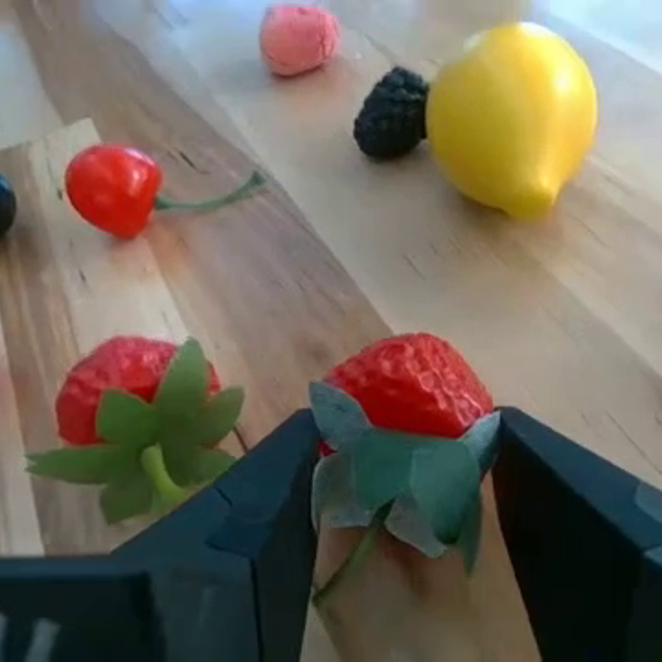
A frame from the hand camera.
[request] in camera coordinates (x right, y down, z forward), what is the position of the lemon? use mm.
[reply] (37, -51, 140)
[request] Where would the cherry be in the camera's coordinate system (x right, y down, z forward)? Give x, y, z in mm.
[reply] (-67, -40, 164)
